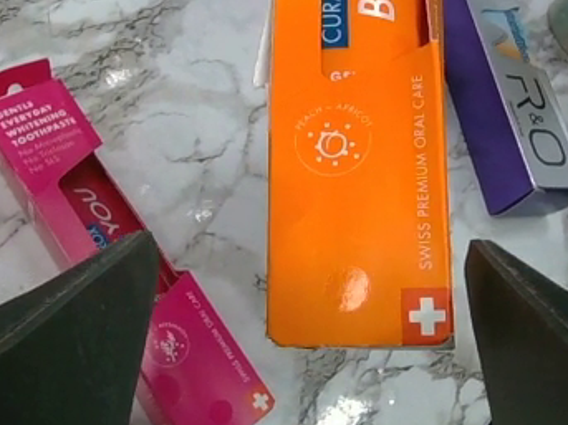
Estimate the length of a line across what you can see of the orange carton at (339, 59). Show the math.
Real size ≈ 3.6 cm
Opposite edges: (272, 59), (441, 59)
Size in pixels = 441 − 272 = 169 px
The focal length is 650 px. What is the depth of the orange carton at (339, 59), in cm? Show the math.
Distance from the camera = focal length × real size ÷ size in pixels = 650 × 3.6 ÷ 169 = 13.8 cm
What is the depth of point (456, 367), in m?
0.33
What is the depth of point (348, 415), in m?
0.29
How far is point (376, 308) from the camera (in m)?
0.12
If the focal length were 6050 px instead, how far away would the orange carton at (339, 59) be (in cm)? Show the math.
Distance from the camera = focal length × real size ÷ size in pixels = 6050 × 3.6 ÷ 169 = 128.9 cm
